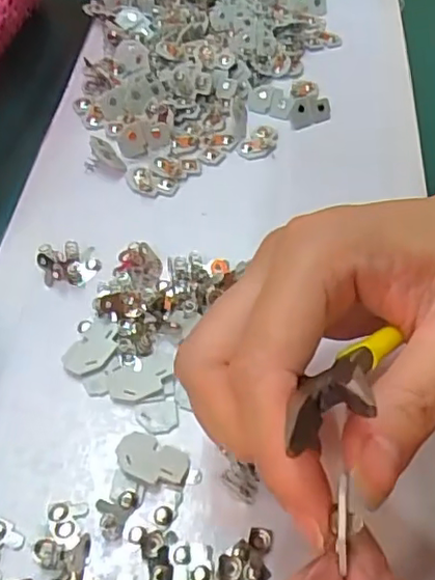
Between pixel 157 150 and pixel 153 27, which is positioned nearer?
pixel 157 150

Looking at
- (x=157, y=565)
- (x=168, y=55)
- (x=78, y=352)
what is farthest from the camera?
(x=168, y=55)

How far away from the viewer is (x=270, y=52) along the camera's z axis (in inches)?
14.72

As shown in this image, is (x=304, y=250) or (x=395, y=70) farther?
(x=395, y=70)

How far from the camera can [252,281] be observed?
18.4 cm

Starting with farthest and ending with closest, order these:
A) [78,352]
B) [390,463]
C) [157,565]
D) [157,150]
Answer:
[157,150] > [78,352] > [157,565] > [390,463]

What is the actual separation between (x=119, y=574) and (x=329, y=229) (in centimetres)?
13.4

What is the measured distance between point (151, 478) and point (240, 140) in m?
0.186

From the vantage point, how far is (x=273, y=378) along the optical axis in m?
0.157

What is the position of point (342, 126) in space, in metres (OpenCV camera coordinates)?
(0.073, -0.095, 0.356)

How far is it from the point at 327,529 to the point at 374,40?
34.1 cm

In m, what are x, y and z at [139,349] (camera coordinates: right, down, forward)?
(-0.032, 0.024, 0.265)

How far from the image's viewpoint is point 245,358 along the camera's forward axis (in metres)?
0.162

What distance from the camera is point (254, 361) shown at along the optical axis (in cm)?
16.0

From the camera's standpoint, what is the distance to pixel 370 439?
6.06 inches

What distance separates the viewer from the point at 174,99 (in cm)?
35.0

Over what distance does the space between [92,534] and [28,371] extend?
7.2 centimetres

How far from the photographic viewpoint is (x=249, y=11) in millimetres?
399

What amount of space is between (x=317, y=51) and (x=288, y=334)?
28.7 centimetres

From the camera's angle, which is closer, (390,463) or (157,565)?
(390,463)

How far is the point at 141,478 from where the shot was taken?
23.1cm

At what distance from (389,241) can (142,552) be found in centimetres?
13.3

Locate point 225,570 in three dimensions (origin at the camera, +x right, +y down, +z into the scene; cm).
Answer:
(0.3, 9.3, 21.8)
